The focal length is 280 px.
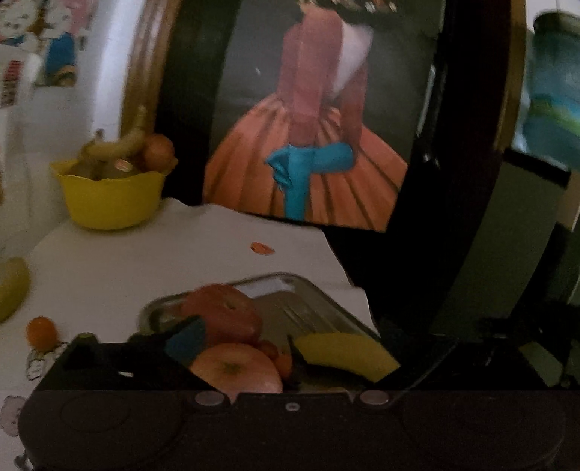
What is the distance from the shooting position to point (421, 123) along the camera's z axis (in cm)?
78.0

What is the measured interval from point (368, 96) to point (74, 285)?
0.81 meters

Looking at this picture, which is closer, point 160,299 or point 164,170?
point 160,299

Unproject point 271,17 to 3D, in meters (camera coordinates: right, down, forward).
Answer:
(-0.049, -0.588, 0.586)

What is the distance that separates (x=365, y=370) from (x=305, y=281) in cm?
15.1

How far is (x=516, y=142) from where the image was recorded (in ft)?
1.95

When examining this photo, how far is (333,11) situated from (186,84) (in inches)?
17.91

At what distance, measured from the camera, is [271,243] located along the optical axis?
47.4 cm

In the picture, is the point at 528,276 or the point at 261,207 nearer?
the point at 528,276

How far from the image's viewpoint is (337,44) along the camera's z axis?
2.113 feet

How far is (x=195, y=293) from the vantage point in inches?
8.99

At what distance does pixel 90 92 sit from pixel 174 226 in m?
0.34

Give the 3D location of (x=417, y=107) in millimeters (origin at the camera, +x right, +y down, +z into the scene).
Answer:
(400, -408, 756)

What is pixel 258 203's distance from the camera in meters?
0.81

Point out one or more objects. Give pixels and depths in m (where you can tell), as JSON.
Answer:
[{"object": "metal tray", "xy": [319, 298], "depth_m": 0.321}, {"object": "small tangerine", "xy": [42, 331]}, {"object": "loose banana", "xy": [4, 291]}, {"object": "red apple", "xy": [222, 313], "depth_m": 0.213}]

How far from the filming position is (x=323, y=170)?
80.2 cm

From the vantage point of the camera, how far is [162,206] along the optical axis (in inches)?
19.97

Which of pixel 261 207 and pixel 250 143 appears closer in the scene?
pixel 250 143
